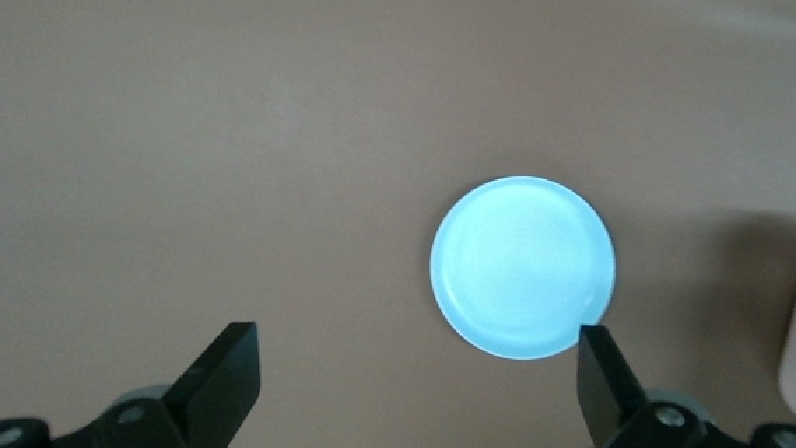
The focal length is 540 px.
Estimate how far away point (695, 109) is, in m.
0.572
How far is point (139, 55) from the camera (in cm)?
59.5
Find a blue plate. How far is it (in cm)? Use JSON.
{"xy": [523, 262], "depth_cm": 56.6}
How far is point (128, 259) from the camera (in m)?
0.583
